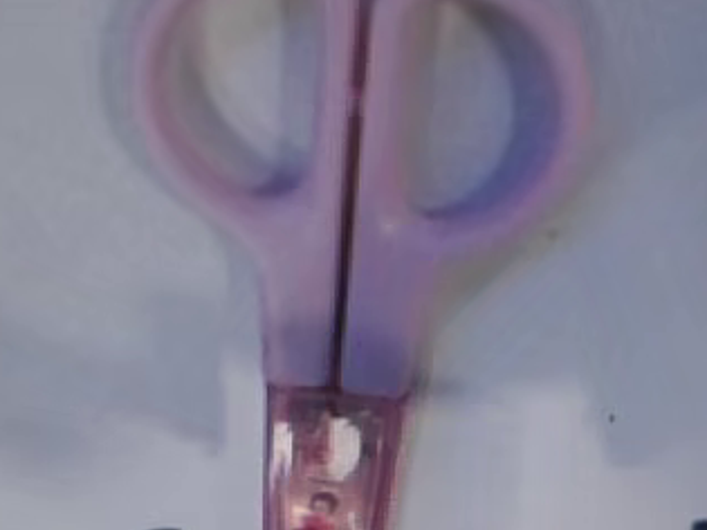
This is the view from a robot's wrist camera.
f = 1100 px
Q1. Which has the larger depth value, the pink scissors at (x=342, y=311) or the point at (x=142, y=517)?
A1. The point at (x=142, y=517)

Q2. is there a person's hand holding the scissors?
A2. no, no hand in view

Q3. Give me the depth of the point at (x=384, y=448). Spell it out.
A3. Fourteen centimetres

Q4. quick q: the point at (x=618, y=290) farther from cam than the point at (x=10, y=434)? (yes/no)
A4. No

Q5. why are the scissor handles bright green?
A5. they aren't, they're pinkish purple

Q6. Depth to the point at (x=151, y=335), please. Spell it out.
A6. Fifteen centimetres

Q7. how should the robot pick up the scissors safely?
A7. grip them by the handles

